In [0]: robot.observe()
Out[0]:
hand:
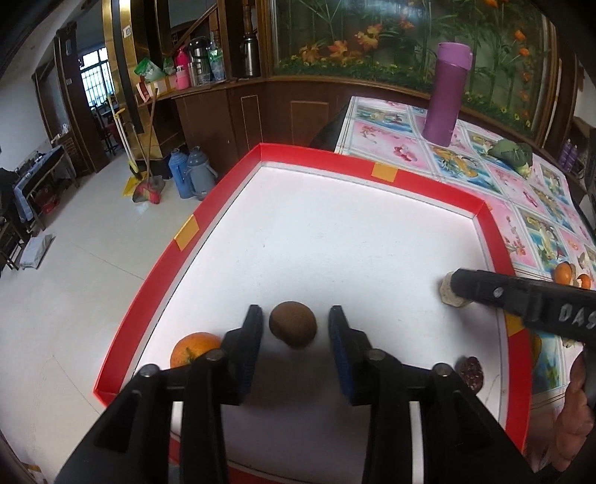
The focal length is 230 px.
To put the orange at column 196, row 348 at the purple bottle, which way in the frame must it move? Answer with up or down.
up
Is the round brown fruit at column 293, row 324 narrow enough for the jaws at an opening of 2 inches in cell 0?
yes
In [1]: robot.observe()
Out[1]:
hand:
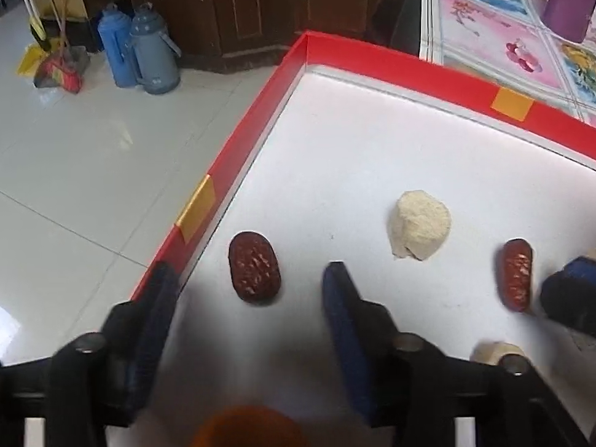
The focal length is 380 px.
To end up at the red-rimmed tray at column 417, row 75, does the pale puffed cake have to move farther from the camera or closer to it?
farther
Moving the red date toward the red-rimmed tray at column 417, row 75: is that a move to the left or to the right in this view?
right
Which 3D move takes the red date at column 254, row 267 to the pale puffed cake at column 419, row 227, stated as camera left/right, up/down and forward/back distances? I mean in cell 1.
right by 2.5 inches, up by 0.5 inches and forward by 0.2 inches
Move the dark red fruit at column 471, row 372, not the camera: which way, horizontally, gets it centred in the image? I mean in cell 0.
left
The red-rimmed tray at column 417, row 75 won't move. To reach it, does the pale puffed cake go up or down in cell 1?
up
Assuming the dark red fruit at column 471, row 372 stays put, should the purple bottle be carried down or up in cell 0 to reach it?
down
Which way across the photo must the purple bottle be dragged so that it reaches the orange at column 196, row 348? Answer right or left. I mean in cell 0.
left
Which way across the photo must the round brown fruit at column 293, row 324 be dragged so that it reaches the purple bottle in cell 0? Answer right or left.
right
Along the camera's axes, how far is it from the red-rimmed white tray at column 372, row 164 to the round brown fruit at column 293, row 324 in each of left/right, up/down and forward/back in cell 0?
left by 2.9 inches, down by 4.7 inches and back by 3.6 inches
